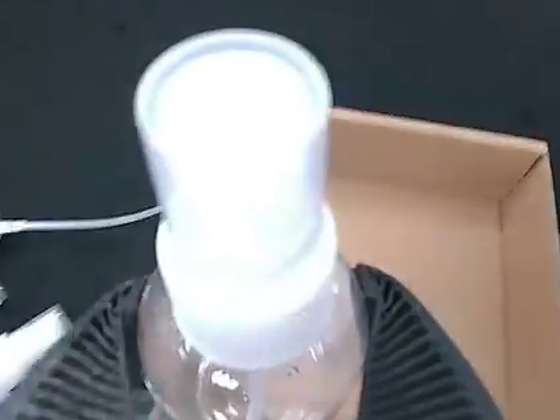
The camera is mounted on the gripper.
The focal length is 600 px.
Prompt: I'd like the distance from the camera to the spot at column 326, row 54. Use mm.
Response: I'd say 331 mm.

Prompt: Seen from the camera, which is farther off, the spot at column 466, row 106 or the bottle at column 239, row 373?
Response: The farther one is the spot at column 466, row 106.

Prompt: Give me the range from the camera to the spot at column 481, row 206. Use mm.
Response: Around 305 mm.

Prompt: Between the spot at column 97, row 132 and the spot at column 410, row 378, which is nearer the lens?
Response: The closer one is the spot at column 410, row 378.

Prompt: Need depth of the spot at column 399, row 264 from the camera. Use mm.
Response: 292 mm, roughly.

Prompt: What's the depth to the spot at column 48, row 32 (mm)?
Response: Somewhere near 323 mm.

